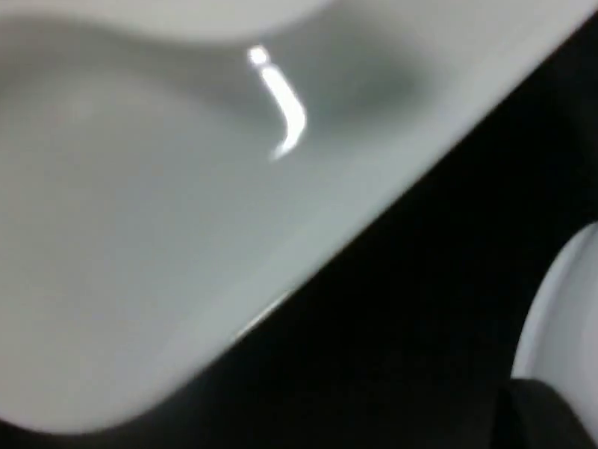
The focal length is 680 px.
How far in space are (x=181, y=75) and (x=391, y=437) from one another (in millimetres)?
128

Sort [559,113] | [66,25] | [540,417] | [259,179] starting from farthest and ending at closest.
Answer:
[559,113] → [259,179] → [66,25] → [540,417]

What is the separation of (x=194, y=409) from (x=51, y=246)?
0.203ft

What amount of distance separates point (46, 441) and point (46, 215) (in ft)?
0.208

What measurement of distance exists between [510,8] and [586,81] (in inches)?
1.69

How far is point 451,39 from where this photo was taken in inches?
7.60

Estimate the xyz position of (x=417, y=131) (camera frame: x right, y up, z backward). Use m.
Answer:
(0.034, 0.027, -0.197)

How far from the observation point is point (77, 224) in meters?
0.179

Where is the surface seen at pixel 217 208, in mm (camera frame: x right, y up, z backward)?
(-23, 5, -188)

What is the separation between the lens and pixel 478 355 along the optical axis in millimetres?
219

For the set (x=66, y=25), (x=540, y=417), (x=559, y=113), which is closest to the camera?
(x=540, y=417)

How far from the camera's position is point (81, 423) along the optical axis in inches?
6.25

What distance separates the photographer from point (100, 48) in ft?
0.566

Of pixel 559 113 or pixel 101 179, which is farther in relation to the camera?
pixel 559 113

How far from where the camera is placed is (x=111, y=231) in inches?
7.14

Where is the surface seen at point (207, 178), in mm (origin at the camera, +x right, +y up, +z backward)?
(-25, 12, -186)

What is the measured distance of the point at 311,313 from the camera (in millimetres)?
202

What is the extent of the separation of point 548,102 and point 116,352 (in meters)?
0.148

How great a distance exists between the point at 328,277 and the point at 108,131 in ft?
0.245

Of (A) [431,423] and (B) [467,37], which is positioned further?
(A) [431,423]

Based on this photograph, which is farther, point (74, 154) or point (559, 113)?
point (559, 113)

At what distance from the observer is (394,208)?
205mm

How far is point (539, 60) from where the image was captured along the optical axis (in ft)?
0.628
